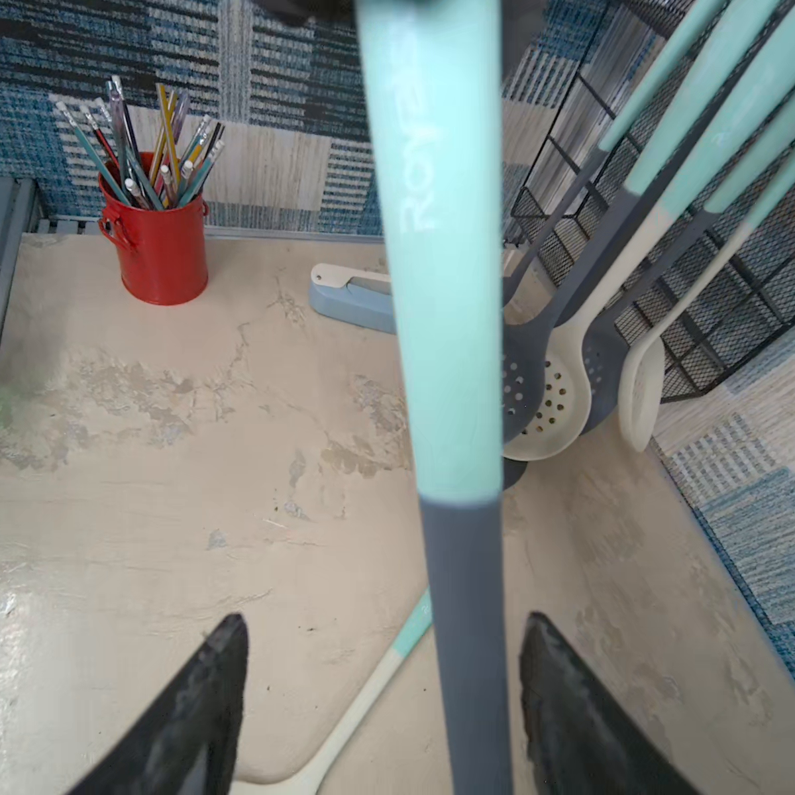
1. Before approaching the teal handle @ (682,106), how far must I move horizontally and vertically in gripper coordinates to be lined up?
6.1 inches to the right; 4.3 inches up
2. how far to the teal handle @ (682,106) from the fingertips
11.3 inches
